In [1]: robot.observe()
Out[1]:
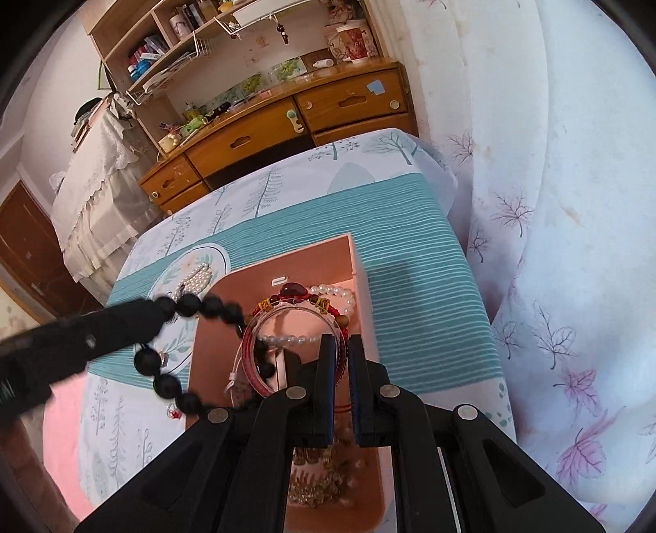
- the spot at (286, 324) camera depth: 13.4 centimetres.
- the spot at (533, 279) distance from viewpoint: 21.8 centimetres.
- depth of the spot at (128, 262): 44.9 centimetres.
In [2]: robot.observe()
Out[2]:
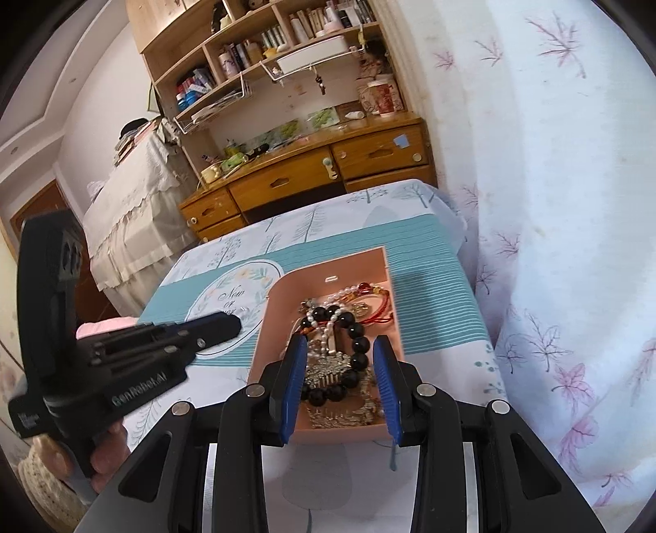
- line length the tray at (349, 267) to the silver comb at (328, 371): 11.8 centimetres.
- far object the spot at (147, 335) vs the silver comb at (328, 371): The silver comb at (328, 371).
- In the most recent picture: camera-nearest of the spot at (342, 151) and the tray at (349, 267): The tray at (349, 267).
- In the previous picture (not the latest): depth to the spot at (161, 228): 46.0 centimetres.
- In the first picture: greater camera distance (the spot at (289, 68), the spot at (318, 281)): The spot at (289, 68).
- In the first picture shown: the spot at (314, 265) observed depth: 18.6 centimetres.
